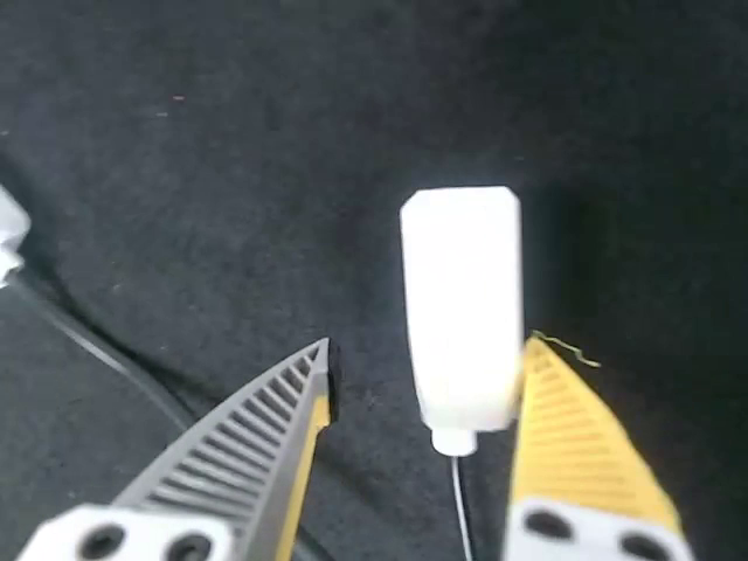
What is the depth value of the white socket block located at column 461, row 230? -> That's 10.4 centimeters.
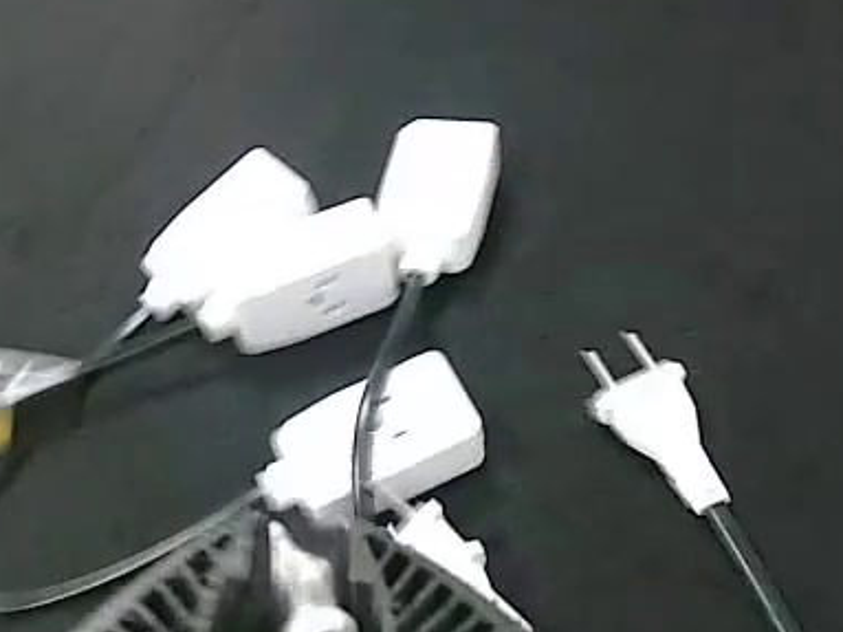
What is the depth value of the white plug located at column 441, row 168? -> That's 29.4 centimeters.
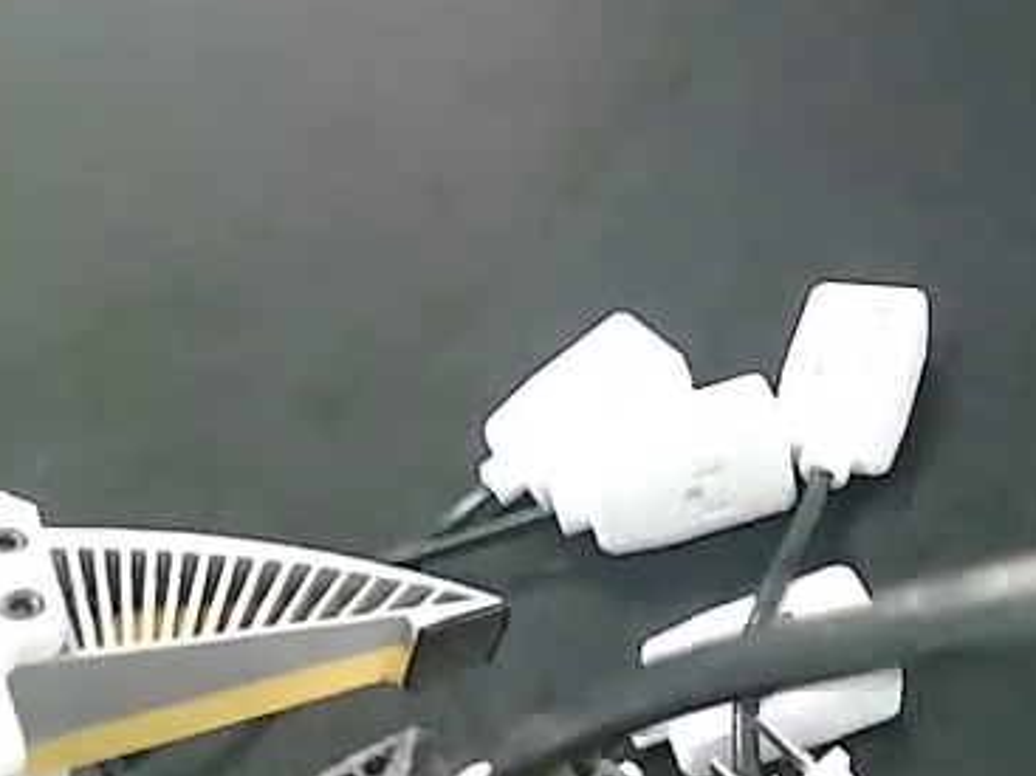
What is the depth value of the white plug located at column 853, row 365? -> That's 28.8 centimeters.
